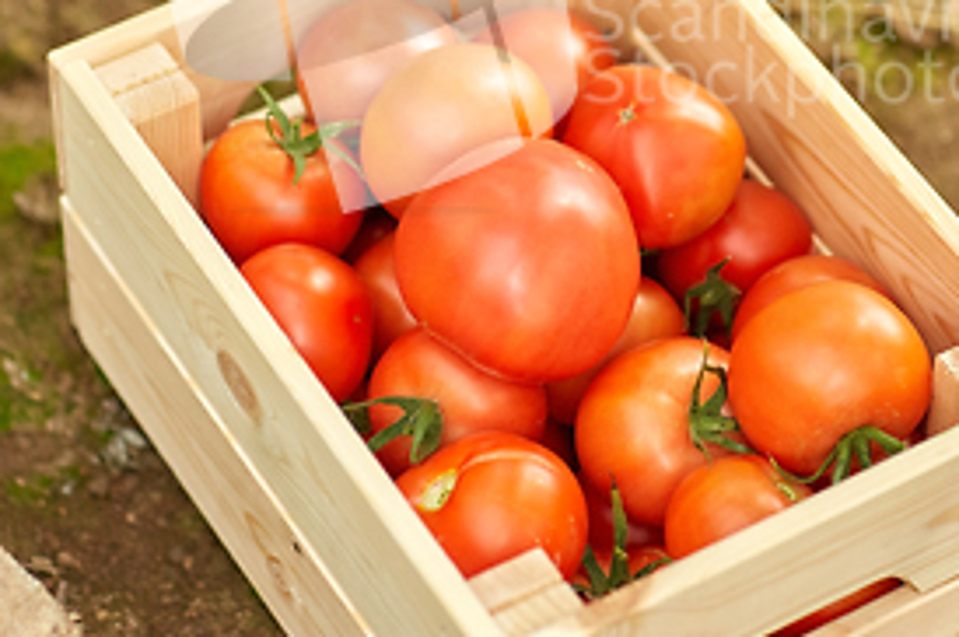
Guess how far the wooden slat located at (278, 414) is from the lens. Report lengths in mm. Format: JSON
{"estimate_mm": 982}
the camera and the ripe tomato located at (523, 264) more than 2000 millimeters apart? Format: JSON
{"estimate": false}
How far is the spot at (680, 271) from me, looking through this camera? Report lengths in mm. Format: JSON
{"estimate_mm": 1099}
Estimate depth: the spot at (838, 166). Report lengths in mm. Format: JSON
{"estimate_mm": 1069}
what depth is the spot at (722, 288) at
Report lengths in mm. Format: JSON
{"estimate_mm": 1069}
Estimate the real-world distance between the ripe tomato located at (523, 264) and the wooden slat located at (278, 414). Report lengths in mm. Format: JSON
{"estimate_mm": 96}
